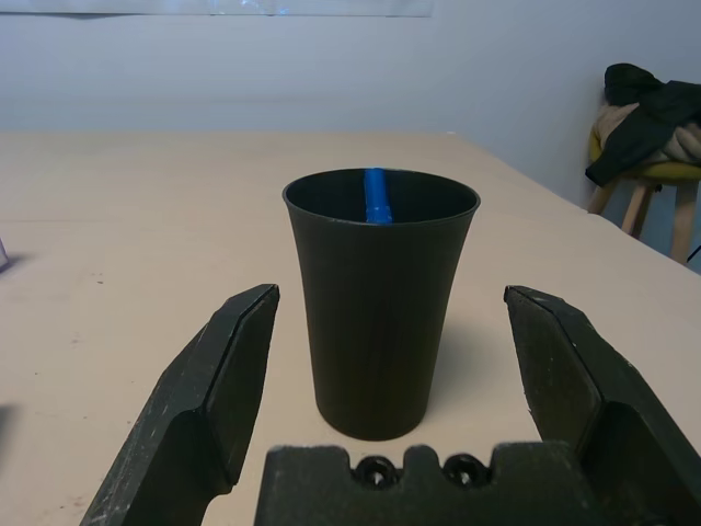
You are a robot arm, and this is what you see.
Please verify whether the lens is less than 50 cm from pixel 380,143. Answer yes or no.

no

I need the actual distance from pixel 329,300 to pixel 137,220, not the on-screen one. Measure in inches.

about 15.3 in

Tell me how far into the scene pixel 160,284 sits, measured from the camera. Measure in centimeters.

about 34.9 cm

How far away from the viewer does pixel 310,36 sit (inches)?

about 50.2 in

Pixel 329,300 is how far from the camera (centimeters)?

about 17.8 cm

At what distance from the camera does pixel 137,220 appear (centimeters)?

about 48.3 cm

